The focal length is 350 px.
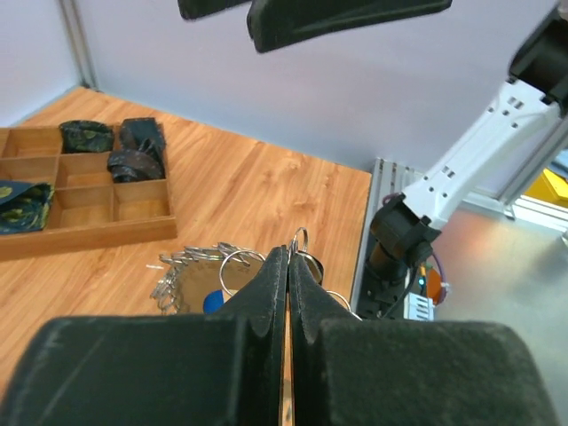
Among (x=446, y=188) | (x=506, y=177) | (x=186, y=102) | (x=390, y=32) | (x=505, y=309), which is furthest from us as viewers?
(x=186, y=102)

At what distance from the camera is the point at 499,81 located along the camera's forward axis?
0.62 metres

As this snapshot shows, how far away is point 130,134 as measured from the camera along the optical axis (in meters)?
0.59

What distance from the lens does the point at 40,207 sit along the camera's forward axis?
1.641 ft

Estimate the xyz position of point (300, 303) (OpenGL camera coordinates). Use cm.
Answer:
(0.3, -2.3, -8.9)

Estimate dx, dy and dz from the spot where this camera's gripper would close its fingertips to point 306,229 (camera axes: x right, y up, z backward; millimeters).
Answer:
(31, -5, -469)

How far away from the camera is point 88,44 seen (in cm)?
79.2

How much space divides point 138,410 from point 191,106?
0.88 meters

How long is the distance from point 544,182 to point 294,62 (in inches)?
34.83

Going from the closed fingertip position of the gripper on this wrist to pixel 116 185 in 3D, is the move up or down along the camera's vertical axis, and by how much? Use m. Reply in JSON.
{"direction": "up", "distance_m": 0.067}

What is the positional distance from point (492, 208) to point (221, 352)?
0.84 m

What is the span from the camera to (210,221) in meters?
0.59

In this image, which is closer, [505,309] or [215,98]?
[505,309]

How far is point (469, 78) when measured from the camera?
0.63 m

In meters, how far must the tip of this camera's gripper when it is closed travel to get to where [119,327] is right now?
0.12

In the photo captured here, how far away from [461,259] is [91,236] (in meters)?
0.62

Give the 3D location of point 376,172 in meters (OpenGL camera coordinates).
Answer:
(0.193, 0.096, -0.767)

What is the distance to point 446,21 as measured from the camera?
0.58 metres

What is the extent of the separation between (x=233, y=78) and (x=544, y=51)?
0.56m

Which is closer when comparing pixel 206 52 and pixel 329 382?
pixel 329 382

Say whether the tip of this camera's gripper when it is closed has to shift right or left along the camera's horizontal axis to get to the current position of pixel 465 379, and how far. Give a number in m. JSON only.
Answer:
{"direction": "right", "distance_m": 0.017}

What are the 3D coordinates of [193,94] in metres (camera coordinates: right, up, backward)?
(-0.223, 0.284, -0.807)

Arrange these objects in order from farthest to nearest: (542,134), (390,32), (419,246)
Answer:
(542,134)
(390,32)
(419,246)

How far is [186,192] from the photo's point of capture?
24.86 inches

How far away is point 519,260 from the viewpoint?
651 mm

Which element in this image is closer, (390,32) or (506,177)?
(390,32)

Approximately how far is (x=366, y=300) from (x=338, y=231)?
144 millimetres
